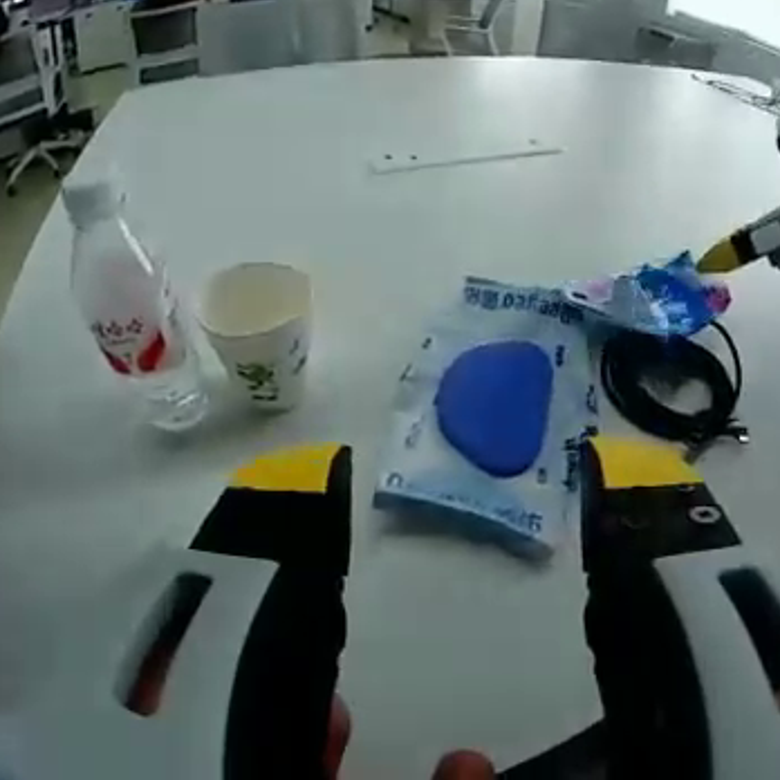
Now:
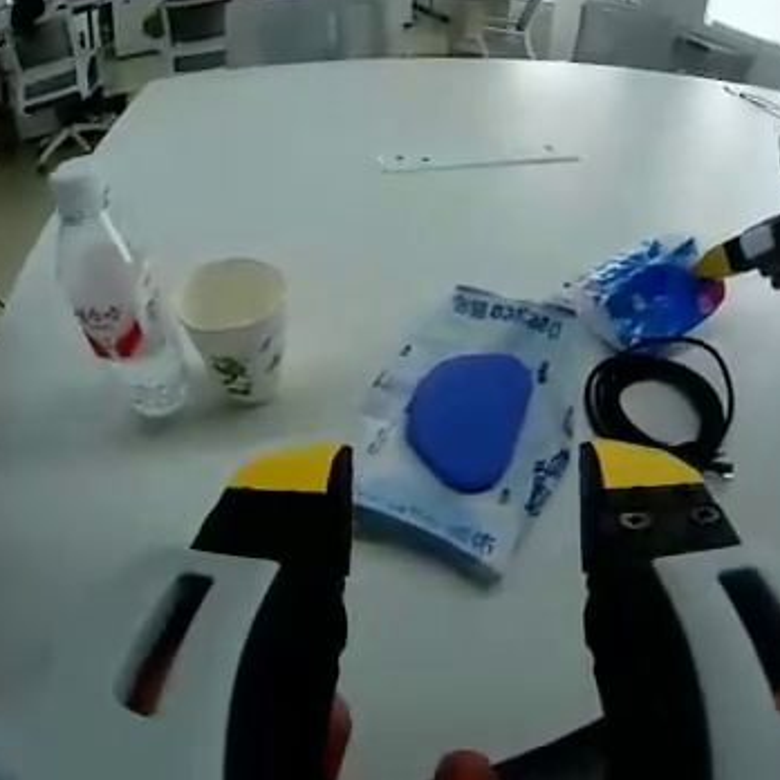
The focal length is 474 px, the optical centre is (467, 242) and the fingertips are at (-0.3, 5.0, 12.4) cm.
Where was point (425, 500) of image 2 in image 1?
[464, 486]
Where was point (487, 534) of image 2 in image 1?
[532, 513]
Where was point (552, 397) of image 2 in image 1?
[572, 379]
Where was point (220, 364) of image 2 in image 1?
[246, 370]
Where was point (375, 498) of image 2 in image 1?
[415, 487]
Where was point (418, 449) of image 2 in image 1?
[450, 438]
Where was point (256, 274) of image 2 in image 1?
[278, 277]
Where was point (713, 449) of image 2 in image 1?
[726, 416]
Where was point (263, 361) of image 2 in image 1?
[290, 365]
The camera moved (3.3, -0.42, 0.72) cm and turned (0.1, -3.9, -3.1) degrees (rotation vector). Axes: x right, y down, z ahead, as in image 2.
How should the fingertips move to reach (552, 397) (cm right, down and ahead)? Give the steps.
Same point in image 1: (572, 379)
Lens distortion: small
With the camera's turn undone = (572, 379) rotated by (-0.1, 3.9, 3.1) degrees = (599, 389)
Parallax in x = 599 − 552 = 47 px
Pixels from centre = 599 − 467 = 132 px
Depth = (focal length × move right − pixels from centre × move ahead) / parallax = (474 × 3.3 − 132 × 0.72) / 47 = (1564.2 − 95.04) / 47 = 1469.16 / 47 = 31.3 cm
Right of the camera ≈ 5.8 cm
Down from the camera ≈ 10.8 cm
Offset = (right, down, depth) − fingertips = (5.8, 10.8, 31.3) − (-0.3, 5.0, 12.4) = (6.1, 5.8, 18.9) cm
Between the fingers? no
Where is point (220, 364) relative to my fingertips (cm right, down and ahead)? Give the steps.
Same point in image 1: (246, 370)
Lens distortion: too large to triangulate
Depth ≈ 25.2 cm
Right of the camera ≈ -14.9 cm
Down from the camera ≈ 7.4 cm
Offset = (right, down, depth) − fingertips = (-14.9, 7.4, 25.2) − (-0.3, 5.0, 12.4) = (-14.6, 2.4, 12.8) cm
Between the fingers? no
